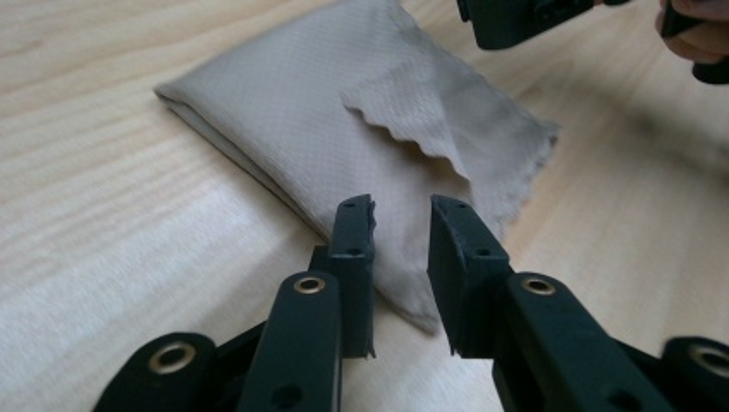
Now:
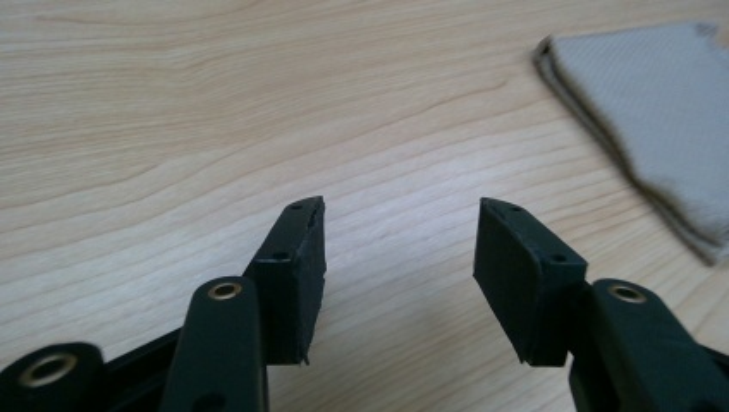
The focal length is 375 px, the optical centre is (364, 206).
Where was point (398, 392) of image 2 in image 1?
out of view
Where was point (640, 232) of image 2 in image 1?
[207, 208]
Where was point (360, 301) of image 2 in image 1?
out of view
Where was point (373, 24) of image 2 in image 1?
out of view
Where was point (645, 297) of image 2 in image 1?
on the gripper
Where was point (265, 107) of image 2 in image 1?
out of view
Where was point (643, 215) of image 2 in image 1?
[218, 184]
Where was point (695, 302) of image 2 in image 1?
[261, 278]
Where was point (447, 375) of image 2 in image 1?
out of view
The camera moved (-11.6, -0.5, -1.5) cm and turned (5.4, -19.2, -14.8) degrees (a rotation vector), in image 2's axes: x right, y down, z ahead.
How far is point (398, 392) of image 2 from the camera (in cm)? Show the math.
Match in image 1: out of view, so can't triangulate
Depth ≈ 10.4 cm
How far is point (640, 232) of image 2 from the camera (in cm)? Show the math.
Match in image 1: (207, 208)
Lens distortion: small
Corrected for the turn = (207, 208) rotated by (-5.4, 19.2, 14.8) degrees = (340, 220)
Parallax in x = 340 - 640 = -300 px
Pixels from centre = 340 - 364 = -24 px
Depth = (focal length · move right - pixels from centre · move ahead) / parallax = (375 · (-11.6) - (-24) · (-1.5)) / (-300) = (-4350 - 36) / (-300) = -4386 / (-300) = 14.6 cm
